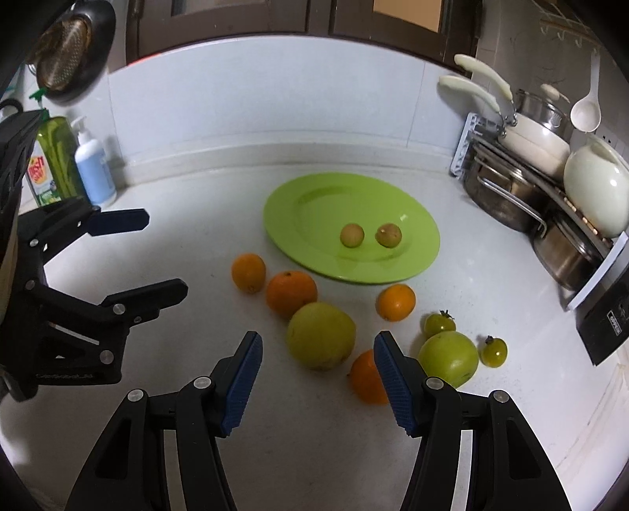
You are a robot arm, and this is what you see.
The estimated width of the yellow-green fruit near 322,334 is 47 millimetres.
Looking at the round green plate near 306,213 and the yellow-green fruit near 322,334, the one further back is the round green plate.
